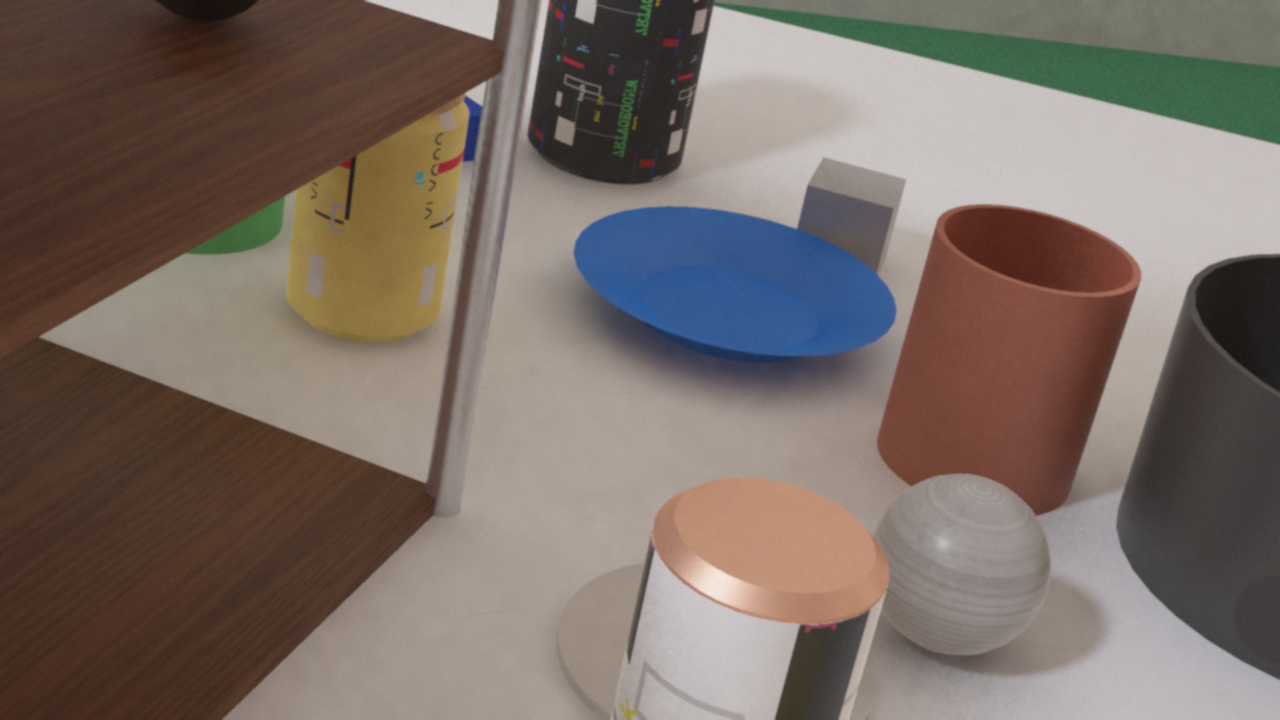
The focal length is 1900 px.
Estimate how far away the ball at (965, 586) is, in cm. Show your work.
True span ~ 5.7 cm
Opposite edges: (954, 474), (973, 654)
Span in pixels = sqrt((973 - 954)**2 + (654 - 474)**2) = 181 px
Distance from the camera = focal length * true span / span in pixels = 1900 * 5.7 / 181 = 59.8 cm
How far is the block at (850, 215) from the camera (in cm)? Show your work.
True span ~ 4.2 cm
Opposite edges: (803, 203), (893, 227)
Span in pixels = sqrt((893 - 803)**2 + (227 - 203)**2) = 93 px
Distance from the camera = focal length * true span / span in pixels = 1900 * 4.2 / 93 = 85.8 cm
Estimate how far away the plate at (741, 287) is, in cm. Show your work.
True span ~ 13.9 cm
Opposite edges: (574, 246), (891, 325)
Span in pixels = sqrt((891 - 574)**2 + (325 - 246)**2) = 327 px
Distance from the camera = focal length * true span / span in pixels = 1900 * 13.9 / 327 = 80.8 cm
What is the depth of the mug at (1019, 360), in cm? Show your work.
True span ~ 7.5 cm
Opposite edges: (907, 330), (1105, 384)
Span in pixels = sqrt((1105 - 907)**2 + (384 - 330)**2) = 205 px
Distance from the camera = focal length * true span / span in pixels = 1900 * 7.5 / 205 = 69.5 cm
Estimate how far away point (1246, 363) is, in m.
0.753
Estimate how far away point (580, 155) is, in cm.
91.6
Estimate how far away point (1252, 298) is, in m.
0.737
